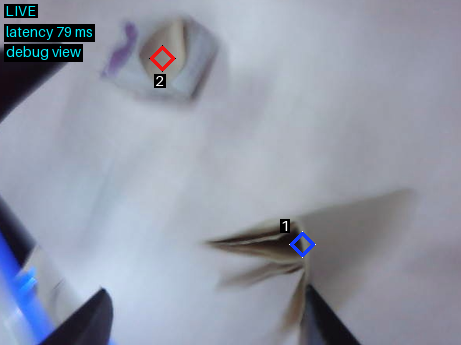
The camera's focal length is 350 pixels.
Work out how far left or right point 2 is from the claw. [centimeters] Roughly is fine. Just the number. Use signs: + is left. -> +5
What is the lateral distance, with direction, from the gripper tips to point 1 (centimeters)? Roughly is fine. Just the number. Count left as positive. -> -4
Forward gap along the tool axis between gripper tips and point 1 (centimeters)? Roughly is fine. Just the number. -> 7
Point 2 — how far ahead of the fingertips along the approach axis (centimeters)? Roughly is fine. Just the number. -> 18
